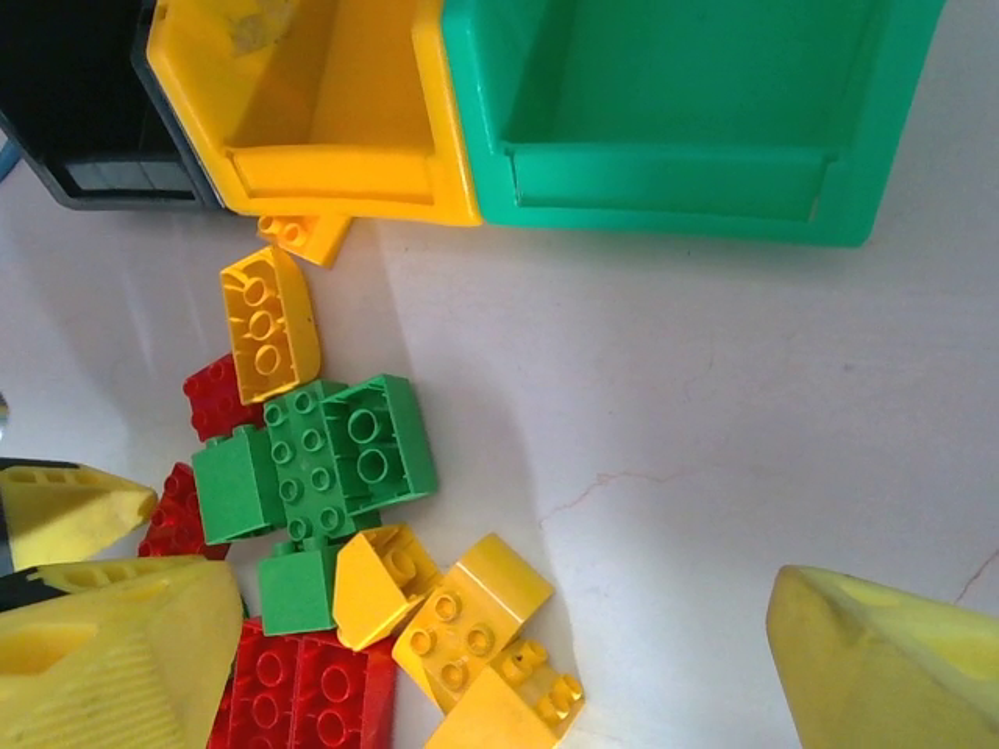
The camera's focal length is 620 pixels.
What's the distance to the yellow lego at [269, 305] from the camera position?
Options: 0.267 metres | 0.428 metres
0.267 metres
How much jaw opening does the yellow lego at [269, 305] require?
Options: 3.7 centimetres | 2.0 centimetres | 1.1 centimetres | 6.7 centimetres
3.7 centimetres
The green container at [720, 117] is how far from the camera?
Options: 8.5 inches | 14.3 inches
8.5 inches
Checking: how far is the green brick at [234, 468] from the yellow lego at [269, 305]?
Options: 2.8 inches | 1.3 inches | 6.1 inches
2.8 inches
